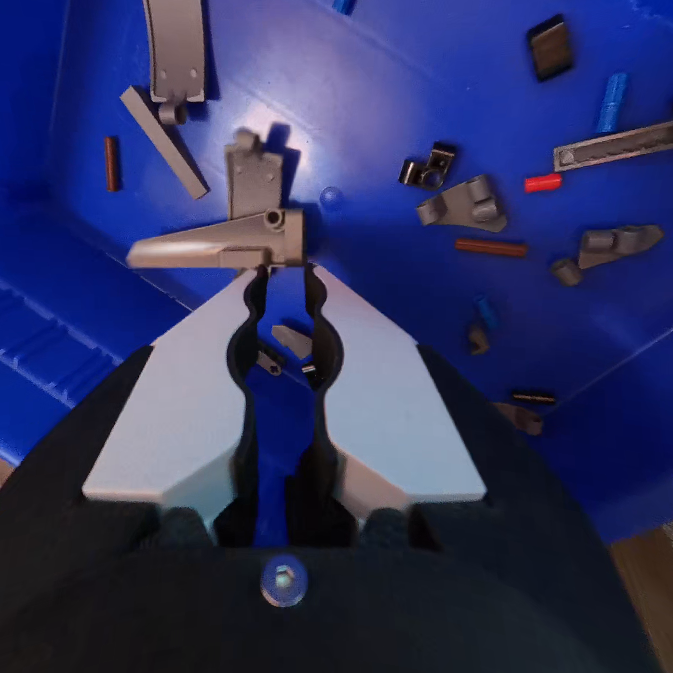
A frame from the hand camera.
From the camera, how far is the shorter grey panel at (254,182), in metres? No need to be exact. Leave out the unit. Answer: 0.15
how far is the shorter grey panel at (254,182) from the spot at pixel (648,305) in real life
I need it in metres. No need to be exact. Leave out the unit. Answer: 0.15
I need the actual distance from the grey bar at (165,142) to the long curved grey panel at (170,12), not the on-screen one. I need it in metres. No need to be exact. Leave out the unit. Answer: 0.04
